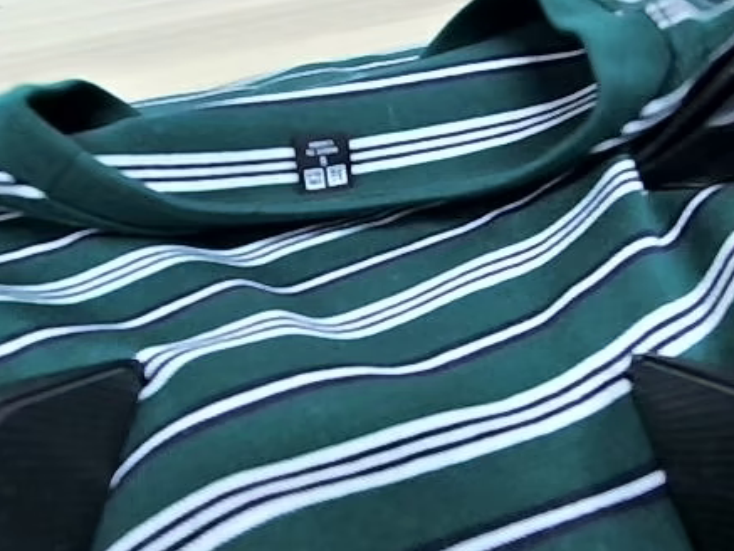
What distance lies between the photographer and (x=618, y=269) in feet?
0.412

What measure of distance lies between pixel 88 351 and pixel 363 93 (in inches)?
4.19

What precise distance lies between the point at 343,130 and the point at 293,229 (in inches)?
1.32

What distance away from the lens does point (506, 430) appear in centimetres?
9.8

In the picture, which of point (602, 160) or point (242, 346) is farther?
point (602, 160)

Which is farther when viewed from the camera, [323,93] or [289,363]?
[323,93]

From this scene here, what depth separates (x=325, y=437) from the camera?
9.0 cm

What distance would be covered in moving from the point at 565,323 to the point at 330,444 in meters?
0.051

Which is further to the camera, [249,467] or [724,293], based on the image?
[724,293]

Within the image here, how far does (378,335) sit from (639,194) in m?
0.085

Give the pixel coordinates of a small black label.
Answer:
(325, 163)

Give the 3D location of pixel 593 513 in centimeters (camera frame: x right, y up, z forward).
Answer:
(3.7, -3.9, 8.0)

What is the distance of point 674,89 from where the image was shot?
153mm

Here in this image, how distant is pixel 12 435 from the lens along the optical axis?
58 mm

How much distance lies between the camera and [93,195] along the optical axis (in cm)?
13.6

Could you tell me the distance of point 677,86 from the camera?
0.153m

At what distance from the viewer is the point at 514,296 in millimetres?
128

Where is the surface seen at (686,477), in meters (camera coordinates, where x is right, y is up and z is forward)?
(0.046, -0.029, 0.072)
